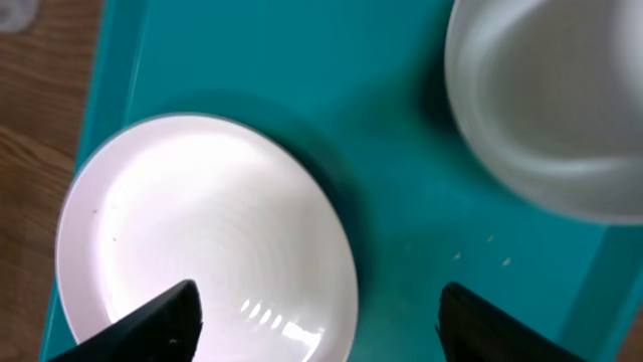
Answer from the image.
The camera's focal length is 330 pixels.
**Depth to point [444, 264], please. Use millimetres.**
174 mm

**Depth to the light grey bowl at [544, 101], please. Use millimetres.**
157 mm

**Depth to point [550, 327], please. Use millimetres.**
165 mm

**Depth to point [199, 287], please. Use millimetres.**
202 mm

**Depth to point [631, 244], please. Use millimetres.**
148 mm

